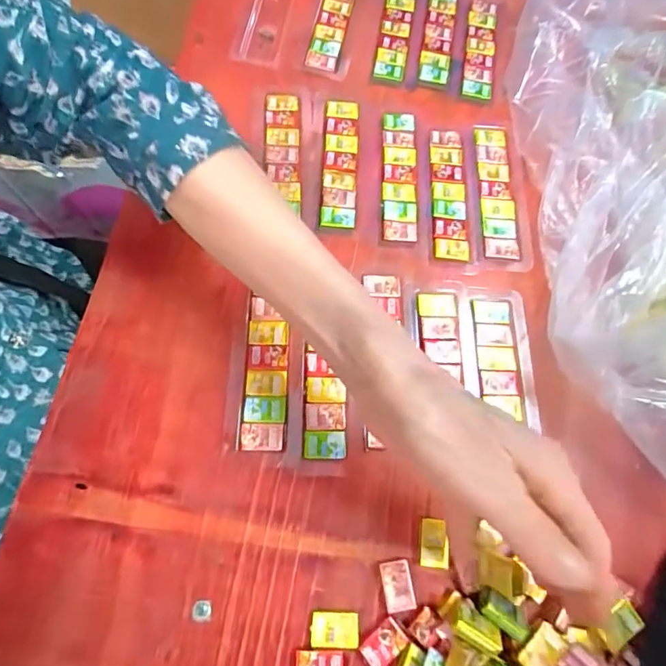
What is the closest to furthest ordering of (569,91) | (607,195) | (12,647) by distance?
(12,647) < (607,195) < (569,91)

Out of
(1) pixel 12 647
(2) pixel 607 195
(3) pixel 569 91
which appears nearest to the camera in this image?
(1) pixel 12 647

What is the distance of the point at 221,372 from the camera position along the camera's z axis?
309mm

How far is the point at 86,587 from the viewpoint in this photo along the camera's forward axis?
0.858 ft

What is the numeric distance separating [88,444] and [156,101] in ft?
0.66

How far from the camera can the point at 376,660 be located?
0.837 ft

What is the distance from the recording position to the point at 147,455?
11.42 inches

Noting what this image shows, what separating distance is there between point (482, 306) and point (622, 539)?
17.2cm

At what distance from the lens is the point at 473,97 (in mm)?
406

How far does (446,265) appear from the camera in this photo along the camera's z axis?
1.125ft

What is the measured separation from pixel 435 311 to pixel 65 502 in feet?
0.85

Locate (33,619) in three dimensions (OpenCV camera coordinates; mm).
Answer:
(-161, 154, 256)

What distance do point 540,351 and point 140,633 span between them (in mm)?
306

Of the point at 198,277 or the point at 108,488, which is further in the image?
the point at 198,277

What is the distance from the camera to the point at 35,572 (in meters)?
0.26

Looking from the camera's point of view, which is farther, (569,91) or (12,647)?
(569,91)

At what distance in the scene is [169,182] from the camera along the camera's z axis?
23.4cm

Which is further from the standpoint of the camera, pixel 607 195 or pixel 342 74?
pixel 342 74

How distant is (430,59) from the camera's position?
1.354 ft

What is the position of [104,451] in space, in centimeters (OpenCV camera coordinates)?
(-13.9, 7.2, 28.8)

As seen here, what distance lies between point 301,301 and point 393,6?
1.202 feet

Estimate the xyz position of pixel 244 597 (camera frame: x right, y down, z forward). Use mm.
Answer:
(-50, 150, 271)

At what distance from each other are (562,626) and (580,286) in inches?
7.97
